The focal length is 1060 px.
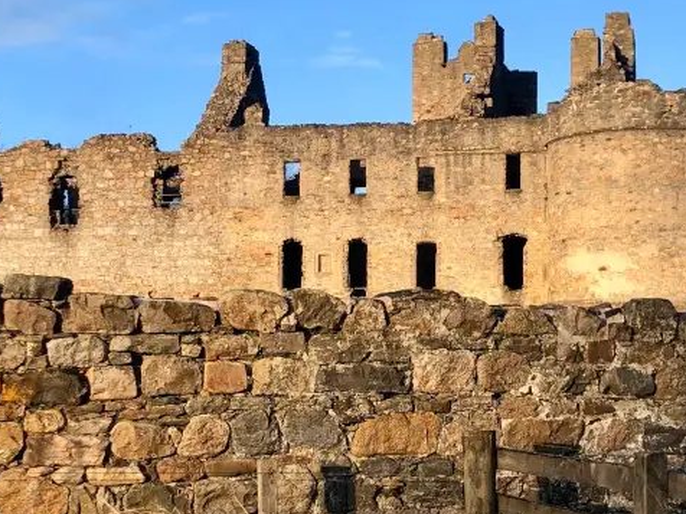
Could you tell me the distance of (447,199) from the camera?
108ft

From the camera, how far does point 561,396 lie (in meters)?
7.46

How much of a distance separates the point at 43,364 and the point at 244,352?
4.22 ft

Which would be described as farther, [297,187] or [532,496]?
[297,187]

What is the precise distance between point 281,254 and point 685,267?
459 inches

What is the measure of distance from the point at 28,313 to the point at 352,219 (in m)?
26.8

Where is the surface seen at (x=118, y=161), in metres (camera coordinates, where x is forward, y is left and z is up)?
(33.02, 7.05, 3.01)

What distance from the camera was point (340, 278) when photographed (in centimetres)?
3288

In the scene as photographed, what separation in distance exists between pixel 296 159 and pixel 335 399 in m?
26.6

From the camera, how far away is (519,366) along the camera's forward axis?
291 inches

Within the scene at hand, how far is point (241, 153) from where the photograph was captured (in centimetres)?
3324

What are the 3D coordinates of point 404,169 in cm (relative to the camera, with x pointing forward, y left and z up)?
(3309, -185, 269)

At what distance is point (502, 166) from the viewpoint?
32.9m

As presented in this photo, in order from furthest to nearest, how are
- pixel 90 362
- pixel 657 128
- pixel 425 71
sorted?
pixel 425 71, pixel 657 128, pixel 90 362

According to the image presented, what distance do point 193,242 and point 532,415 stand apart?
26486mm

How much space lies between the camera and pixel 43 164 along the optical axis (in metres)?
33.1

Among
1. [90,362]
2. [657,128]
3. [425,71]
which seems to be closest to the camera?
[90,362]

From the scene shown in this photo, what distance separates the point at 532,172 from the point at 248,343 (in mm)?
26665

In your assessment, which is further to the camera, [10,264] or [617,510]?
[10,264]

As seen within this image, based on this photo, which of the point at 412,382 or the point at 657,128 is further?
the point at 657,128

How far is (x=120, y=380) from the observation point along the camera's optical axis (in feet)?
21.4

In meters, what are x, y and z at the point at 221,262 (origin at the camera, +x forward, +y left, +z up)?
(33.13, 3.82, -0.18)

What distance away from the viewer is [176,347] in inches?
263
